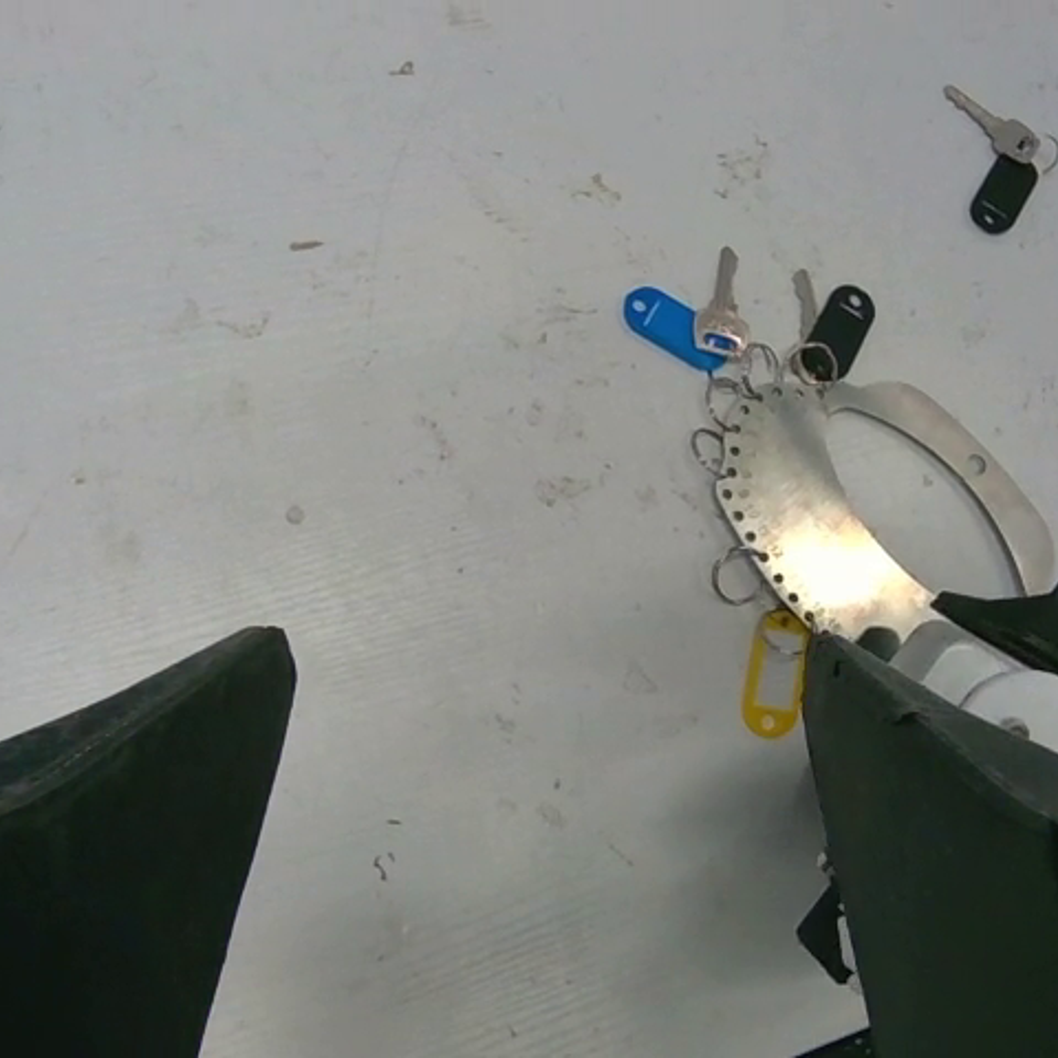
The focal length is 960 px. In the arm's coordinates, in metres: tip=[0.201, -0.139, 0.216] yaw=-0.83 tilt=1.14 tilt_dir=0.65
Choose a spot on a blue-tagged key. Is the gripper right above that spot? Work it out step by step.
Blue-tagged key: at (675, 329)
Spot straight below the gripper: (452, 721)
Gap right in the picture ~ 0.085 m
Gap up in the picture ~ 0.162 m
Picture right, in the arm's axes = (cos(yaw), sin(yaw)) = (cos(-0.83), sin(-0.83)) = (0.675, -0.738)
Picture up, in the arm's axes = (-sin(yaw), cos(yaw)) = (0.738, 0.675)
Move = gap right * picture right + gap up * picture up = 0.085 * (0.675, -0.738) + 0.162 * (0.738, 0.675) = (0.177, 0.047) m
New position = tip + move = (0.201, -0.139) + (0.177, 0.047) = (0.378, -0.092) m
Length of the move = sqrt(0.177**2 + 0.047**2) = 0.183 m
Lined up (within 0.02 m)? 0.183 >= 0.02, so no
